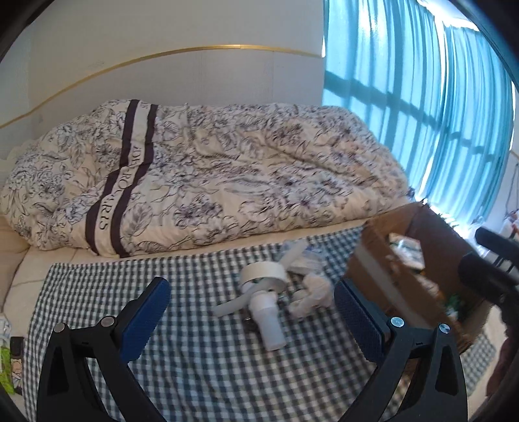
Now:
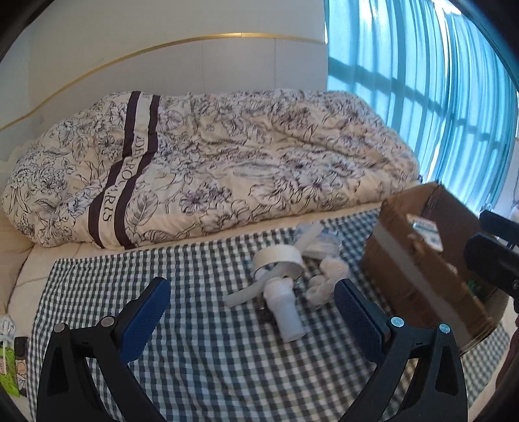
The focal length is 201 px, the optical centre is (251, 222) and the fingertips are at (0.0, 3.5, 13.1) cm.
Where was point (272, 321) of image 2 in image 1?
[257, 331]
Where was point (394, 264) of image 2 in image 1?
[373, 282]
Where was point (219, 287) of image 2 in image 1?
[208, 298]
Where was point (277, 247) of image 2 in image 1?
[263, 263]
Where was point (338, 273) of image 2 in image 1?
[320, 289]
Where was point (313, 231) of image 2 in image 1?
[298, 248]
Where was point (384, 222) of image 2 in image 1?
[365, 243]
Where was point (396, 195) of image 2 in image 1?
[380, 216]
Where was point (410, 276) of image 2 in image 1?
[389, 294]
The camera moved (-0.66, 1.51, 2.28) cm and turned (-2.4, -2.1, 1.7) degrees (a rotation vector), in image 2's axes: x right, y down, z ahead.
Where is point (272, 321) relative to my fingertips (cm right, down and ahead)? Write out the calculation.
Match in image 1: (257, 331)
Lens distortion: too large to triangulate
Depth by eye: about 27.7 cm
Right of the camera: about 3.2 cm
Down from the camera: about 14.9 cm
From the fingertips = (right, down, depth) - fingertips = (3.2, 14.9, 27.7) - (0.0, 3.5, 13.1) = (3.2, 11.4, 14.6) cm
Between the fingers? no
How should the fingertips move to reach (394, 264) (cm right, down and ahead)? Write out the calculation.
Match in image 1: (373, 282)
Lens distortion: too large to triangulate
Depth by eye: about 23.8 cm
Right of the camera: about 21.2 cm
Down from the camera: about 6.2 cm
From the fingertips = (right, down, depth) - fingertips = (21.2, 6.2, 23.8) - (0.0, 3.5, 13.1) = (21.2, 2.7, 10.7) cm
Between the fingers? no
